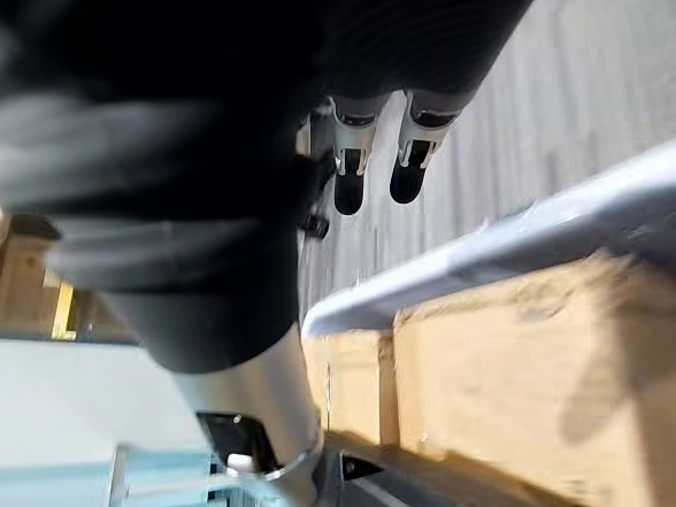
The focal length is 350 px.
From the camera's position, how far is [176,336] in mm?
61

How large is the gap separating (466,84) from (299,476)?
0.340ft

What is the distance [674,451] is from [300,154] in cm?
14.2

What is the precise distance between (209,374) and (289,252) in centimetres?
2.8

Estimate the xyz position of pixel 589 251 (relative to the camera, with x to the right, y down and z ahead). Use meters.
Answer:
(0.119, -0.001, 0.170)

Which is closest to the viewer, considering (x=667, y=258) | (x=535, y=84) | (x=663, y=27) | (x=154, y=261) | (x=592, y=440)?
(x=154, y=261)

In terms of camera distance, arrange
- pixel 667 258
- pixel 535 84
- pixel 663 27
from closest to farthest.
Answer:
1. pixel 667 258
2. pixel 663 27
3. pixel 535 84

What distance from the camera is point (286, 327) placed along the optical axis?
0.072m

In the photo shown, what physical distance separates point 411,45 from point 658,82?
0.676 metres

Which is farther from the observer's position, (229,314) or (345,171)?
(345,171)

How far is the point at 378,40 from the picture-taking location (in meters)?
0.065

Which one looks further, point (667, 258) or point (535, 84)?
point (535, 84)

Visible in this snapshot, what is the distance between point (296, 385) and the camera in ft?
0.248

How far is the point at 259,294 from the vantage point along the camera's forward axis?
0.062 metres

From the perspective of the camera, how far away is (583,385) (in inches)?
5.98

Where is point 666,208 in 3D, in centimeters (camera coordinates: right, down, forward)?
(13.0, -1.8, 14.2)

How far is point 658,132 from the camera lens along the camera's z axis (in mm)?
513

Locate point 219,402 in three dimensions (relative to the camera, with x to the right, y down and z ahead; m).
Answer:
(-0.023, 0.029, 0.066)

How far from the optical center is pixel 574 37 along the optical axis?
2.131 ft

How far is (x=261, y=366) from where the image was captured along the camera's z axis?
68 millimetres

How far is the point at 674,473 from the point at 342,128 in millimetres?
155

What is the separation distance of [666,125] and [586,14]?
0.273m

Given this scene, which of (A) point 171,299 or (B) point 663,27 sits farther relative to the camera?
(B) point 663,27
